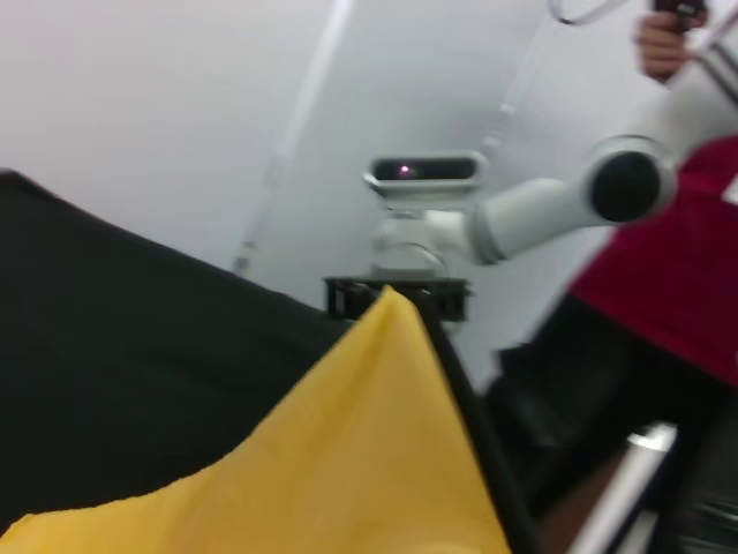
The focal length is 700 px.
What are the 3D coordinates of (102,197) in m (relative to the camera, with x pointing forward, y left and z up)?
(0.858, 0.314, 0.100)

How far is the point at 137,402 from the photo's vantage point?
0.657 meters

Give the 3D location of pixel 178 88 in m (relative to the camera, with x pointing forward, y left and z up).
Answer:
(0.839, 0.217, 0.228)

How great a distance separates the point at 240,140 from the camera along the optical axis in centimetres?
88.3

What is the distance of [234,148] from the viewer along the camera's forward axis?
88.4 cm

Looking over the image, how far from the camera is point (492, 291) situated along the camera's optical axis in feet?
3.786

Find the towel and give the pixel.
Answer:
(347, 463)

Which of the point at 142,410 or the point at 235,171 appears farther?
the point at 235,171

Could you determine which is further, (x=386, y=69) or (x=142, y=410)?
(x=386, y=69)

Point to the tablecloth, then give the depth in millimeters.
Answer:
(117,335), 703 millimeters

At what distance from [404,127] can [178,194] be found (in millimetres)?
329

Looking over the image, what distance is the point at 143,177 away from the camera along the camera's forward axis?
0.863m

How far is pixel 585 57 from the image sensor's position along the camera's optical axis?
1071 mm

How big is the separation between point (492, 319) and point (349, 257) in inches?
11.33

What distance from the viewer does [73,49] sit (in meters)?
0.796

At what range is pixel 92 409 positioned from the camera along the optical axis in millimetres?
634

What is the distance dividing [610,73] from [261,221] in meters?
0.581

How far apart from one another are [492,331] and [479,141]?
0.316 m
